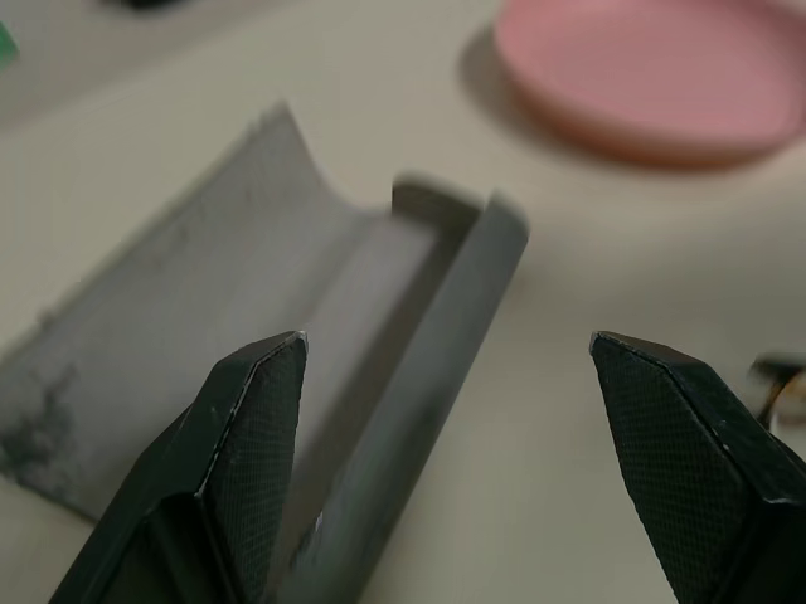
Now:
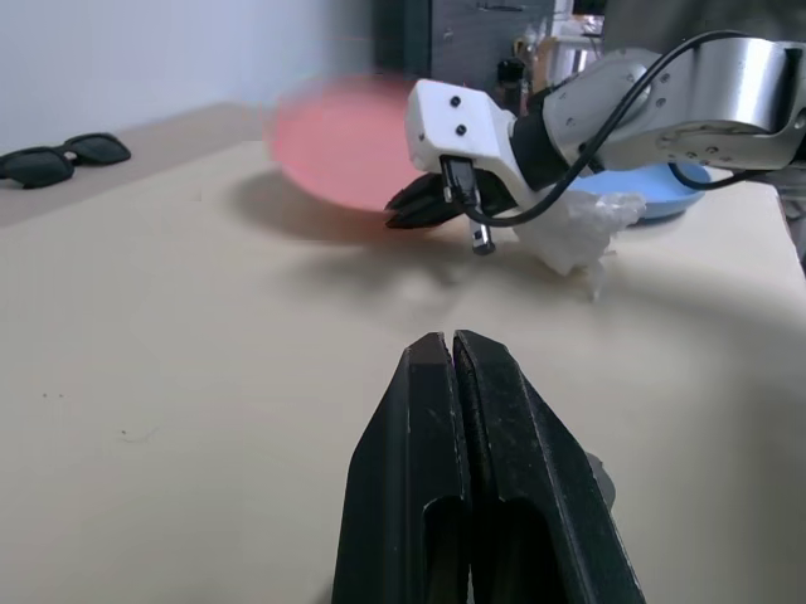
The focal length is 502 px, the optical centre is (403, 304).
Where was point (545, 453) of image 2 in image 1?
on the gripper
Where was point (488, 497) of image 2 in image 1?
on the gripper
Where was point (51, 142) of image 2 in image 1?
out of view
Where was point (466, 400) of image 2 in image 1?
on the gripper
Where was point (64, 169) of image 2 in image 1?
out of view
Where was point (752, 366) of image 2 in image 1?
out of view
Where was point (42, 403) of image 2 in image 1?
hidden
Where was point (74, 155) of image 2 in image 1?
out of view
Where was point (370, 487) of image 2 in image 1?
on the gripper
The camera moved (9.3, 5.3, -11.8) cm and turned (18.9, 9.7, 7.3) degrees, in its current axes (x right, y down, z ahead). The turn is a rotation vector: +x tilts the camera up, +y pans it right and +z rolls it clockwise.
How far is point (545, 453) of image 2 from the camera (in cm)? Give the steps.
In image 1: it moves with the camera, so can't triangulate
Estimated depth ≈ 6.3 cm
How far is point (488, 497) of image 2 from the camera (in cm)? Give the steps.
In image 1: it moves with the camera, so can't triangulate
Estimated depth ≈ 5.9 cm
